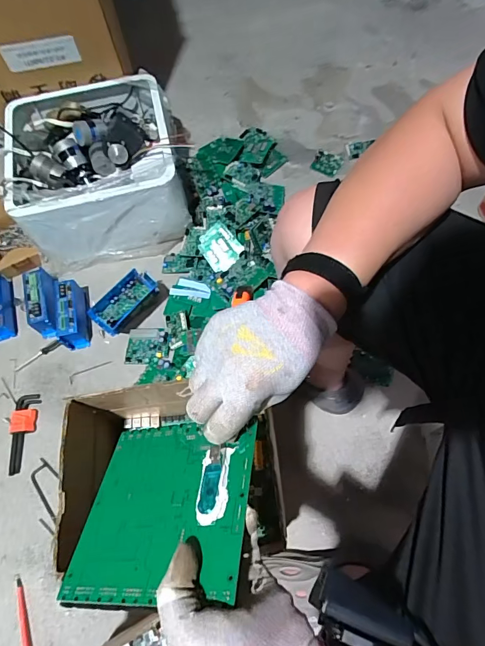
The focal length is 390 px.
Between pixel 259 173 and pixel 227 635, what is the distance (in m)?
1.082

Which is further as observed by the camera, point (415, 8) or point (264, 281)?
point (415, 8)

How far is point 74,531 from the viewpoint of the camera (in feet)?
1.702

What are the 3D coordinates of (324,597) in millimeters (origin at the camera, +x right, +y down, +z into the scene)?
(59, 196, 271)

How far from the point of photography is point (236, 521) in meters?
0.295

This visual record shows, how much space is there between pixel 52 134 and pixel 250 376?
38.32 inches

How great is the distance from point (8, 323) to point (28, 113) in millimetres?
519

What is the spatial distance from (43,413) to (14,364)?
0.148 m

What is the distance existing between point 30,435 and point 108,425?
0.286m

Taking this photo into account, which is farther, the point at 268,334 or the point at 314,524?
the point at 314,524

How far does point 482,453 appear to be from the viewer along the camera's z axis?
376 mm

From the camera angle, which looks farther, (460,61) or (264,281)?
(460,61)

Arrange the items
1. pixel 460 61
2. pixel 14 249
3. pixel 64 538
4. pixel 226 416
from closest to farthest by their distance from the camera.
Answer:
pixel 226 416
pixel 64 538
pixel 14 249
pixel 460 61

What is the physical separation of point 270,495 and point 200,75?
4.175 ft

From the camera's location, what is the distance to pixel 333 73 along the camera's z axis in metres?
1.271

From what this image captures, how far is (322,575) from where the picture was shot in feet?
0.945

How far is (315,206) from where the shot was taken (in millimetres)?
444

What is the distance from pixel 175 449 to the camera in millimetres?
369

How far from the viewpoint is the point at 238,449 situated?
33.9cm

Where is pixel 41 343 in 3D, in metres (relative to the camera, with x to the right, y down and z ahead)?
(-0.487, 0.051, 0.966)

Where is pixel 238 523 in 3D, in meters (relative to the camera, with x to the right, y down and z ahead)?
(-0.003, 0.152, 0.293)

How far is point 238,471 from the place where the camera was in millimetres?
325

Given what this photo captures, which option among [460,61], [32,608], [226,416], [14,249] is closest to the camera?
[226,416]
